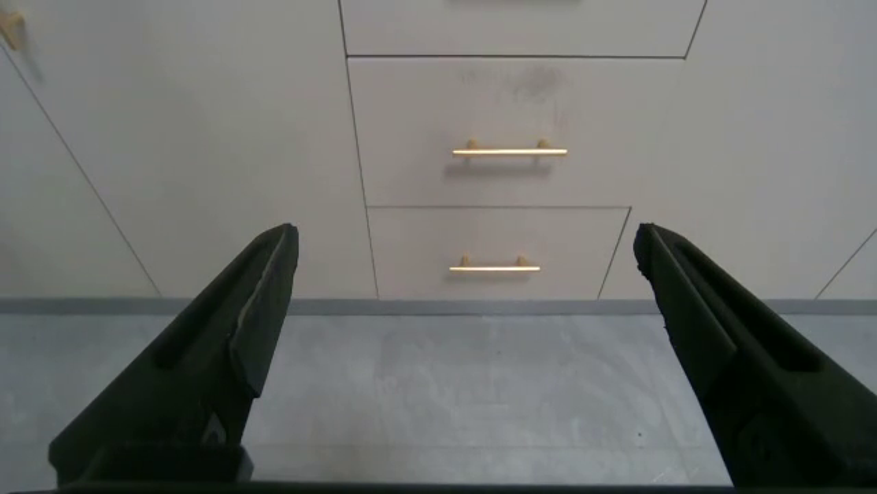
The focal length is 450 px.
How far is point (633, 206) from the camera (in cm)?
70.7
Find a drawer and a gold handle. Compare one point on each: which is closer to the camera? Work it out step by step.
Drawer: pixel (562, 238), depth: about 75.1 cm
Gold handle: pixel (543, 150), depth: about 60.8 cm
Compare the depths: 60.8 < 75.1
Closer to the camera: gold handle
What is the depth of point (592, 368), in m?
0.818
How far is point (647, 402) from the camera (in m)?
0.778
